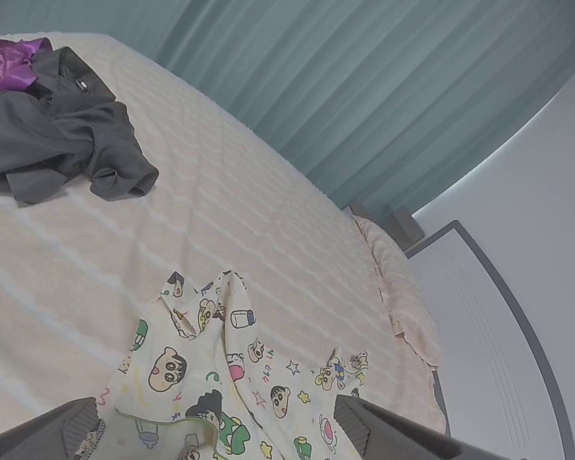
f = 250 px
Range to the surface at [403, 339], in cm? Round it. Somewhere near 85 centimeters.
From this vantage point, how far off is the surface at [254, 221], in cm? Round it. About 57 centimeters.
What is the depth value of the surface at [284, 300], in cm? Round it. Approximately 47 centimeters.
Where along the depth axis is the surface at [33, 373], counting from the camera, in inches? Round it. Maybe 5 inches.
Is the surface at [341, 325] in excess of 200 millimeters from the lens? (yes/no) Yes
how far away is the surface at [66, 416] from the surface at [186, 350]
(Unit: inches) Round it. Best guess: 9 inches.
